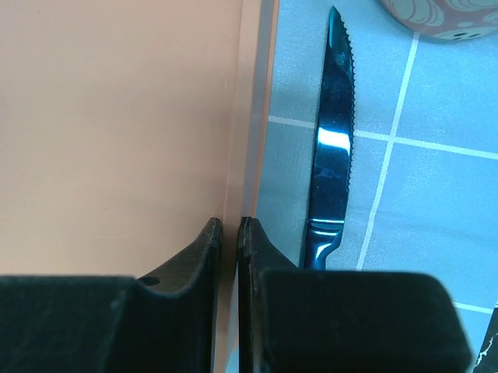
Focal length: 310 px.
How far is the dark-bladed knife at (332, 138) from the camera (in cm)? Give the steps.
Real size ≈ 1.8 cm
Edges: (315, 137), (352, 141)
Size in pixels = √((352 − 315)² + (141 − 137)²) = 37 px
Distance from the camera = focal length × real size ÷ size in pixels = 310 × 1.8 ÷ 37 = 15.1 cm
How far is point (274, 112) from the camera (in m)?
0.16
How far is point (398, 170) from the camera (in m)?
0.15
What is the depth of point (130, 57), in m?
0.14
